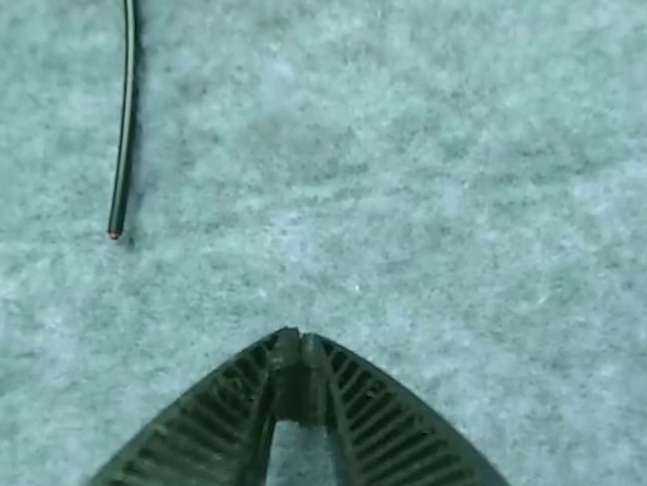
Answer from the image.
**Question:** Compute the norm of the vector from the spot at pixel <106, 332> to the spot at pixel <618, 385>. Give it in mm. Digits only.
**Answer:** 114

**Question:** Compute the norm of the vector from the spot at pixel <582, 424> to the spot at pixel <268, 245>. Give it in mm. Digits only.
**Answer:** 79

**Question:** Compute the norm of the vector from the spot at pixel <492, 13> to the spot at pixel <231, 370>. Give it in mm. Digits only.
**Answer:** 100

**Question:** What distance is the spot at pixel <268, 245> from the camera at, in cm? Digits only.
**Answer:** 13.2

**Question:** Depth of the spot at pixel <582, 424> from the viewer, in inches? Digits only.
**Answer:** 4.7

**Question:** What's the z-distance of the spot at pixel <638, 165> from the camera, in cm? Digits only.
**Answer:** 12.5

